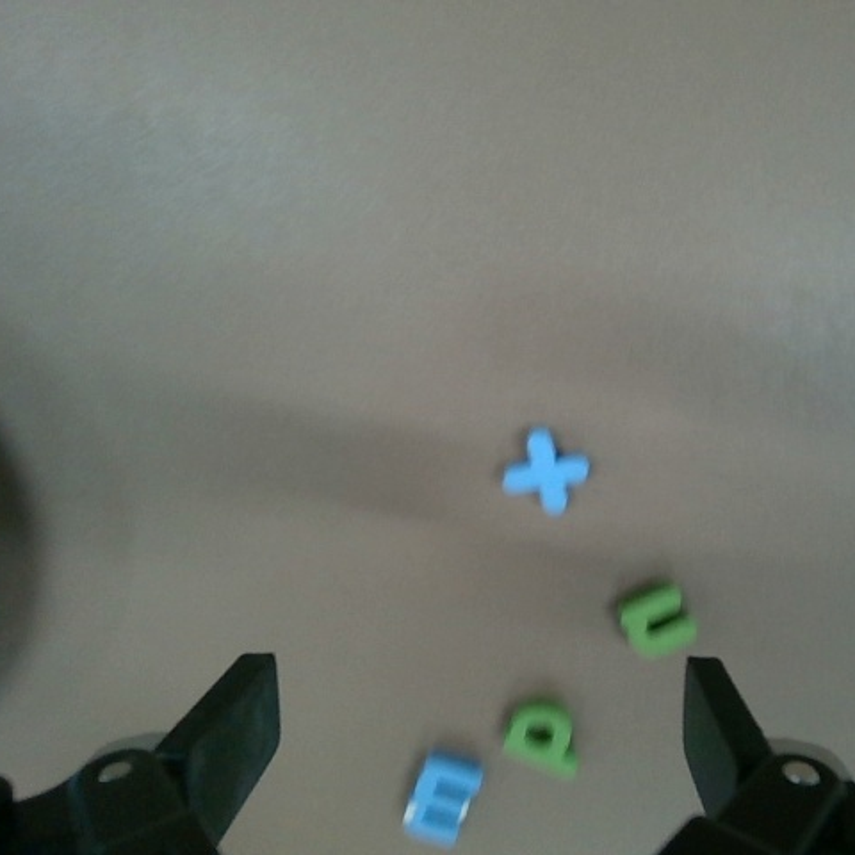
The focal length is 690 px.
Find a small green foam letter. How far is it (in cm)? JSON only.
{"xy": [540, 731], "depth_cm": 27.6}
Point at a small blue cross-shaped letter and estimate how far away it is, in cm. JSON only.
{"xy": [547, 476], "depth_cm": 24.5}
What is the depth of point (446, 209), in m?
0.23
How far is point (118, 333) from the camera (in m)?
0.24
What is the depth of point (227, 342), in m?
0.24
